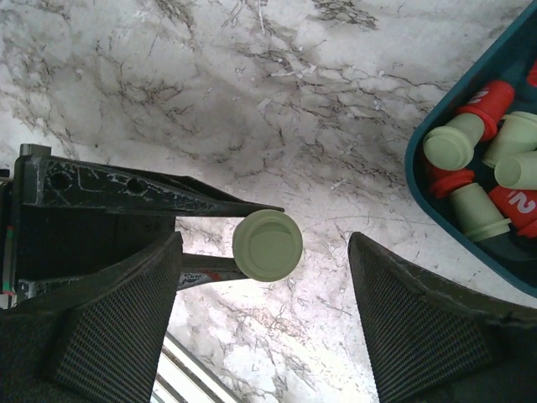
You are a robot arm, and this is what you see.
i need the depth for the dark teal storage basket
Looks like 10.7 inches.
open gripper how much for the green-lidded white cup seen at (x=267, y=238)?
Probably around 1.4 inches.
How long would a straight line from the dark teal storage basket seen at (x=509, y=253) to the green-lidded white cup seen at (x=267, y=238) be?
About 9.0 inches apart.
